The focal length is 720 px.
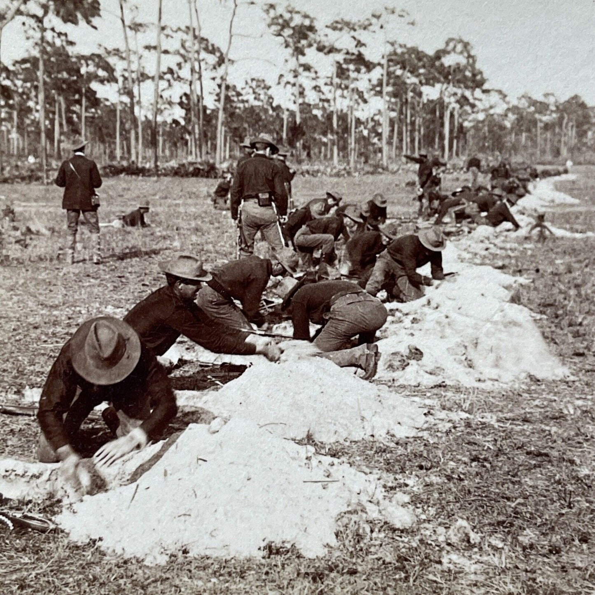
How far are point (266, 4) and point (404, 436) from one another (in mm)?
35143

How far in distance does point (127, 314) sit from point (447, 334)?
3146 mm

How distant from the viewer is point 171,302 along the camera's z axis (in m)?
4.40

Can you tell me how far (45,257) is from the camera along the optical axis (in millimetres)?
10102

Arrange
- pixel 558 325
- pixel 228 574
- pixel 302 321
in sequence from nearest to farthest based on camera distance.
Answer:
pixel 228 574, pixel 302 321, pixel 558 325

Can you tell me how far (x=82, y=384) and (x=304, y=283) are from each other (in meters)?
3.12

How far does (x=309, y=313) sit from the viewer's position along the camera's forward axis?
5891 millimetres

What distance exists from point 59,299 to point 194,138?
2963cm

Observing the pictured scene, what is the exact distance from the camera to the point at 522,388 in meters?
5.38

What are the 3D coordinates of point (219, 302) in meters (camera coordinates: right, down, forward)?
(-0.62, 0.04, 5.80)

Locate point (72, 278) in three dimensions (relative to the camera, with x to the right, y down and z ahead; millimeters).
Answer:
(-2745, -226, 8820)

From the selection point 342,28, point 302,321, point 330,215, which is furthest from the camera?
point 342,28

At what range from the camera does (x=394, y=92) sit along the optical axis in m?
58.9

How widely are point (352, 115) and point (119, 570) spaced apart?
1977 inches

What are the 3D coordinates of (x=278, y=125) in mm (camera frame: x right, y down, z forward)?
(-1665, -14771, 62250)

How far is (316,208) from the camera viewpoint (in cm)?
930

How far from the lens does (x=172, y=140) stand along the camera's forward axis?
205ft

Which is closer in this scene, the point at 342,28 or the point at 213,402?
the point at 213,402

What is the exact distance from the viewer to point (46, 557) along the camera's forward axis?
2.99 m

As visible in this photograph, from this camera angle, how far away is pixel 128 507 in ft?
10.9

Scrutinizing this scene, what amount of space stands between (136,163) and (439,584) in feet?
101

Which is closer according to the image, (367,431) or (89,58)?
(367,431)

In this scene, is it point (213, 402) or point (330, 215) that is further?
point (330, 215)
